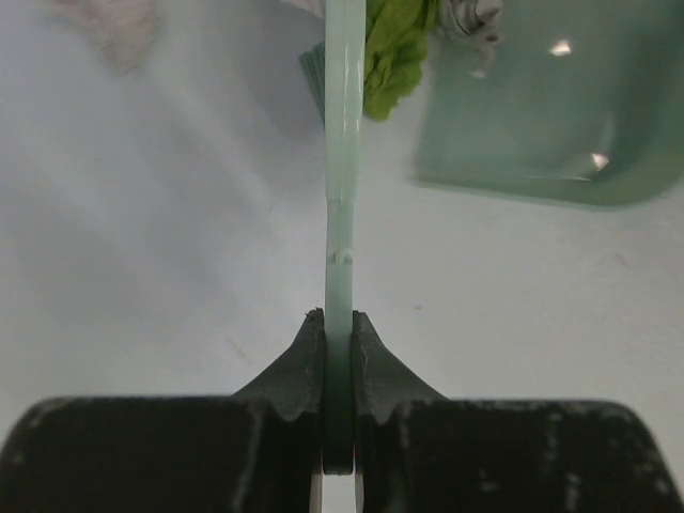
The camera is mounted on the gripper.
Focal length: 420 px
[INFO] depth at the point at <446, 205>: 0.234 metres.
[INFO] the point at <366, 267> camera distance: 0.250 metres.
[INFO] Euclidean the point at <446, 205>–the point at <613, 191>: 0.089 metres.
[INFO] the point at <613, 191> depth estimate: 0.222 metres.
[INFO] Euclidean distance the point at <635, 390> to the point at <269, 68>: 0.290 metres.
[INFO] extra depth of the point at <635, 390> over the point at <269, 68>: 0.041 metres.
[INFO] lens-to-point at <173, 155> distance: 0.239 metres.
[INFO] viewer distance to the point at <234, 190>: 0.243 metres.
